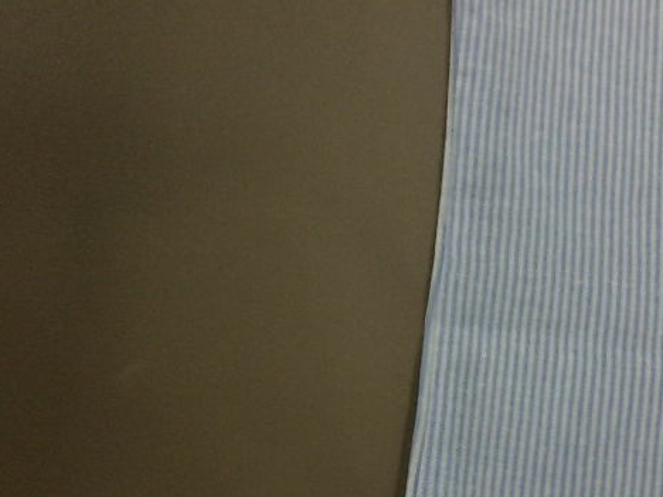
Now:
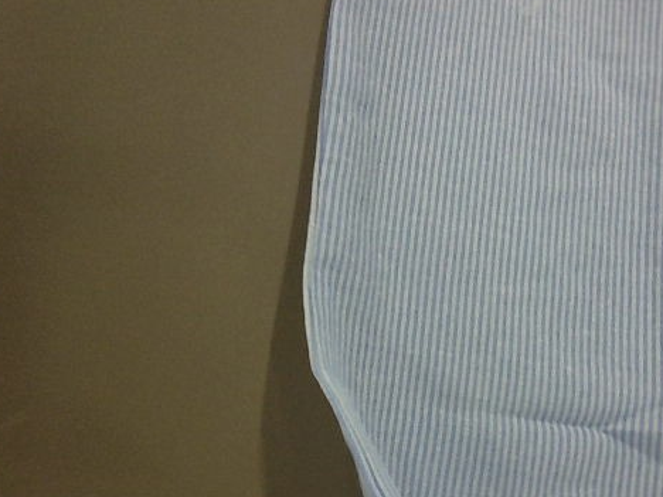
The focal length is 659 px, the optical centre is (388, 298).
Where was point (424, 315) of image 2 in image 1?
[591, 239]
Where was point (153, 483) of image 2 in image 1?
[294, 438]
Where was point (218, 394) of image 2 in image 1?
[360, 337]
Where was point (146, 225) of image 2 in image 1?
[266, 147]
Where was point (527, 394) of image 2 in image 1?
out of view
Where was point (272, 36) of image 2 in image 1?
out of view
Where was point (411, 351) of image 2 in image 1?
[579, 282]
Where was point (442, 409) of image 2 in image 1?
[618, 349]
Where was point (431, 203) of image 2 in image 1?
[592, 107]
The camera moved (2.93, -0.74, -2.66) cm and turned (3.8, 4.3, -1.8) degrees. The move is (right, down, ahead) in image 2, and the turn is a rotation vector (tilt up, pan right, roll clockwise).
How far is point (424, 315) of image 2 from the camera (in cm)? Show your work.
Match in image 1: (591, 239)
Lens distortion: small
Without the rotation = (591, 239) rotated by (-3.8, -4.3, 1.8) degrees = (538, 289)
Parallax in x = 538 - 424 = 114 px
Pixels from centre = 538 - 388 = 150 px
Depth = (focal length * move right - pixels from centre * move ahead) / parallax = (659 * 2.93 - 150 * (-2.66)) / 114 = (1930.87 - (-399)) / 114 = 2329.87 / 114 = 20.4 cm
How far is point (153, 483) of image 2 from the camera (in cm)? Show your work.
Match in image 1: (294, 438)
Lens distortion: small
Without the rotation = (294, 438) rotated by (-3.8, -4.3, 1.8) degrees = (236, 483)
Parallax in x = 236 - 153 = 83 px
Pixels from centre = 236 - 388 = -152 px
Depth = (focal length * move right - pixels from centre * move ahead) / parallax = (659 * 2.93 - (-152) * (-2.66)) / 83 = (1930.87 - 404.32) / 83 = 1526.55 / 83 = 18.4 cm
